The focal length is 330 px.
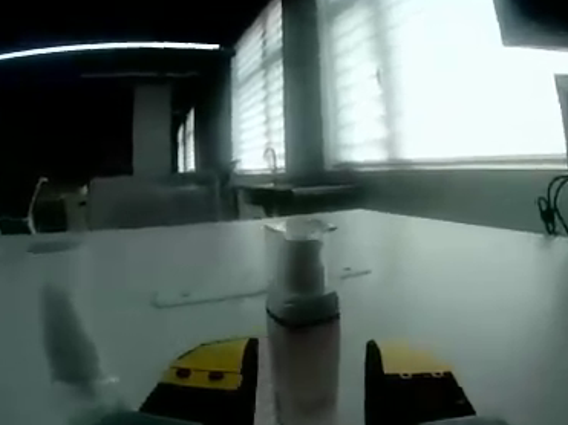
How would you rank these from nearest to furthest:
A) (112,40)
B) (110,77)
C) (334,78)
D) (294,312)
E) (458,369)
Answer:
(294,312), (458,369), (334,78), (112,40), (110,77)

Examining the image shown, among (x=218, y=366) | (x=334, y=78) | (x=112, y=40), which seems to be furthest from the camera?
(x=112, y=40)

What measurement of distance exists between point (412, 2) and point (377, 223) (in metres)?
1.285

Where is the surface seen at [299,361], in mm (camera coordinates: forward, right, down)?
(130, 6, 64)

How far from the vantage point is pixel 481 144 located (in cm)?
114.4

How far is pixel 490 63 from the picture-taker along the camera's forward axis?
1.022 m

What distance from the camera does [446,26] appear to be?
118.5cm

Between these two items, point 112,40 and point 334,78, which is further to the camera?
point 112,40

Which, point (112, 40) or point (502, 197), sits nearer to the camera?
point (502, 197)

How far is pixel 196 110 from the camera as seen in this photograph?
5.254 m

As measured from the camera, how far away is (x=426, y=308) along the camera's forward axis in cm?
31.2

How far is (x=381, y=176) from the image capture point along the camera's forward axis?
5.632ft

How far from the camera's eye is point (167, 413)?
6.3 centimetres

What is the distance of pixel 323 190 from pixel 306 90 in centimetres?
103.9

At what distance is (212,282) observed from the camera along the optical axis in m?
0.430

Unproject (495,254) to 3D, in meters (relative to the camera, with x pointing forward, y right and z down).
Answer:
(0.473, 0.362, 0.075)

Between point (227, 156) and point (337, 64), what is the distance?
267.5 cm

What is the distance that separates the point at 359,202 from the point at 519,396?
1.754 metres

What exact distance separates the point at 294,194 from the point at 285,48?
169.3 centimetres

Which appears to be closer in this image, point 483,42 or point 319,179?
point 483,42

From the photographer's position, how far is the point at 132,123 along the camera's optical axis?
4.519 metres

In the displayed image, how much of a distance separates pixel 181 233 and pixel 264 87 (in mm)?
2777

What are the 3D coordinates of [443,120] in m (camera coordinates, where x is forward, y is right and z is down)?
(1.315, 0.722, -0.419)
